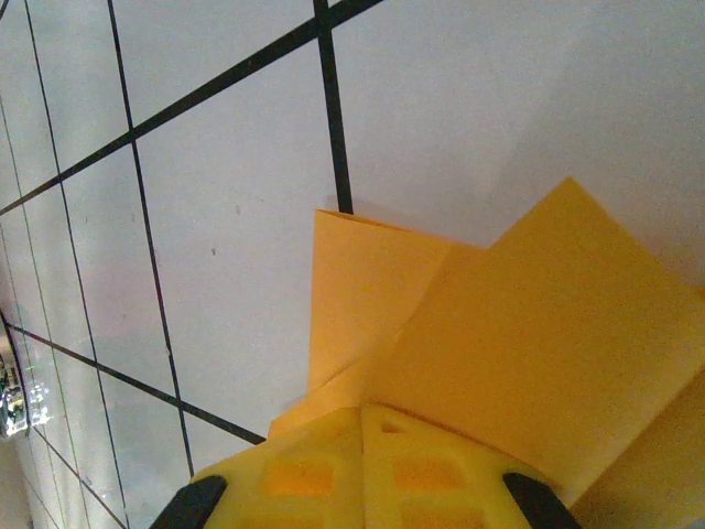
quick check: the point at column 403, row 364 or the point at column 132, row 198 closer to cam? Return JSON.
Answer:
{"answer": "point at column 403, row 364"}
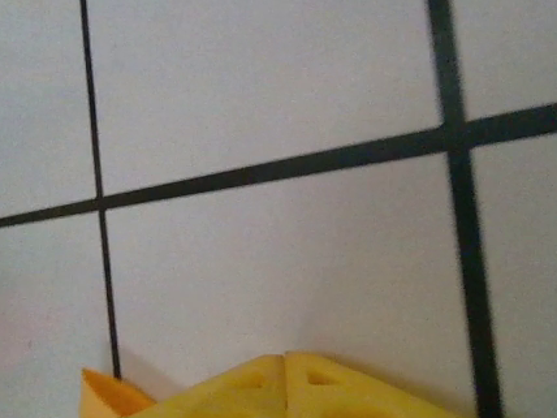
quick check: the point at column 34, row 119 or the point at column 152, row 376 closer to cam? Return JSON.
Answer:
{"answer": "point at column 152, row 376"}
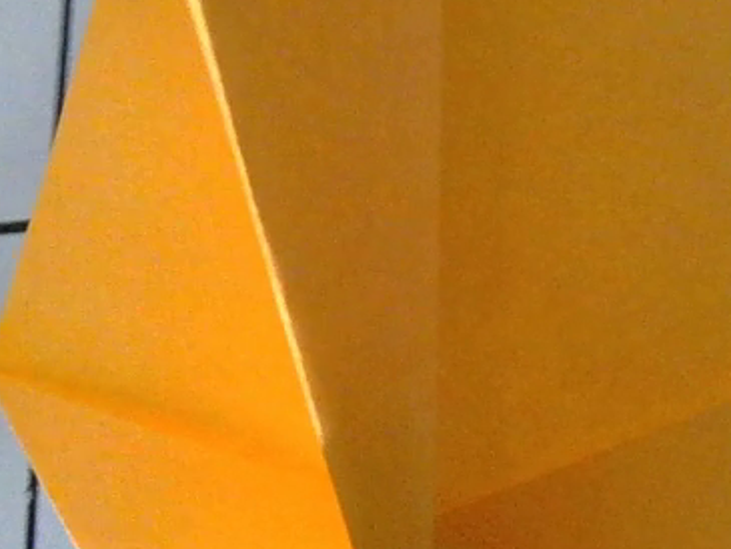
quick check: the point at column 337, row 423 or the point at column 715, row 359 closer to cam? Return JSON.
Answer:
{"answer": "point at column 337, row 423"}
